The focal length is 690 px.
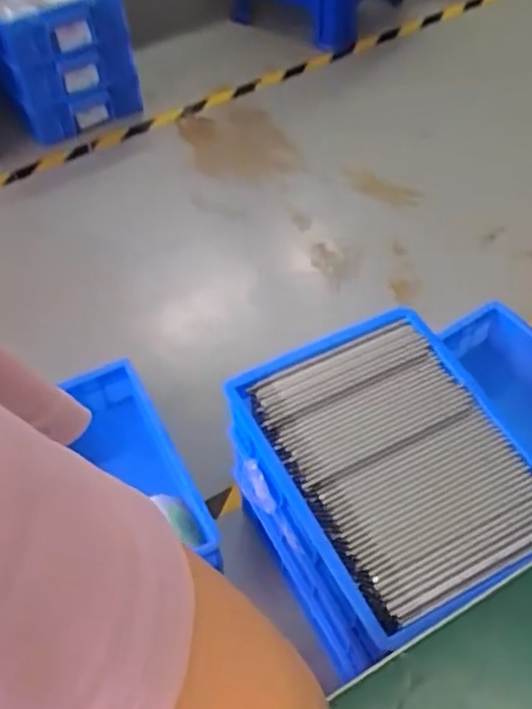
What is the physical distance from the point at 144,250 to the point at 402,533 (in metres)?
0.82

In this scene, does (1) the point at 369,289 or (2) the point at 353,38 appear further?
(2) the point at 353,38

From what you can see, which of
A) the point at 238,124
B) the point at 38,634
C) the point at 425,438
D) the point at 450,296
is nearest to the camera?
the point at 38,634

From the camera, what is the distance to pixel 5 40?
1.32 meters

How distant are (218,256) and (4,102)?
585 millimetres

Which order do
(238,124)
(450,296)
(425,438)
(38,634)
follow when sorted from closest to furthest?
(38,634)
(425,438)
(450,296)
(238,124)

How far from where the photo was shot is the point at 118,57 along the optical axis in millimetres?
1399

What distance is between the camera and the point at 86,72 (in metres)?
1.39

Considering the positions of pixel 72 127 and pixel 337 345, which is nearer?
pixel 337 345

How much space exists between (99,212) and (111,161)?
0.355ft

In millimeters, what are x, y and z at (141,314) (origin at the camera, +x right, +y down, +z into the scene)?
(-252, -79, 1409)

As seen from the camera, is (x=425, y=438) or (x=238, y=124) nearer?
(x=425, y=438)

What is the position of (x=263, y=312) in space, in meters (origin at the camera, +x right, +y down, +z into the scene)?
(-0.004, -0.080, 1.348)

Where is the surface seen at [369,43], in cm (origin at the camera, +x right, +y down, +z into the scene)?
(25.3, -74.4, 172.3)

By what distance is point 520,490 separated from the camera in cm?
79.9

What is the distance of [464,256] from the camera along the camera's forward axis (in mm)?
1382

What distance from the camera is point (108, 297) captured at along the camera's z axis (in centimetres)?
141.1

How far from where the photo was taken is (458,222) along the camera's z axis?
4.711 feet

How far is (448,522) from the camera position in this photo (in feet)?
2.60

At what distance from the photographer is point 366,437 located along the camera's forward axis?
86.7cm

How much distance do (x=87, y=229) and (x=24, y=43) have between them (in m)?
0.34

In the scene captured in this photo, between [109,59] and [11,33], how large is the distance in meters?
0.18

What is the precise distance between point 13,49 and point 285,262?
633mm
